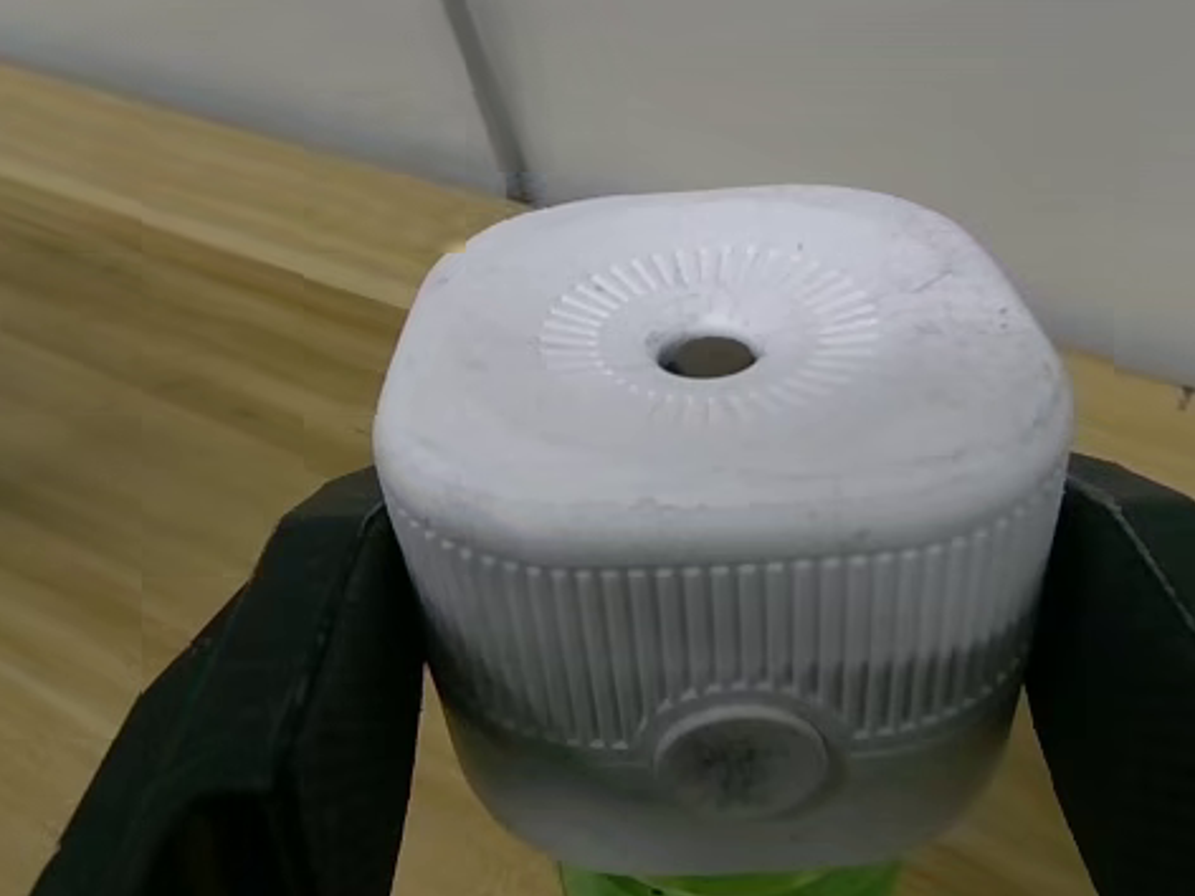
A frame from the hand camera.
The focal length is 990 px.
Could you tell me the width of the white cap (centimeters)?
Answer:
4.9 cm
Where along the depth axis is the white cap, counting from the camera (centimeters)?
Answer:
6.9 cm
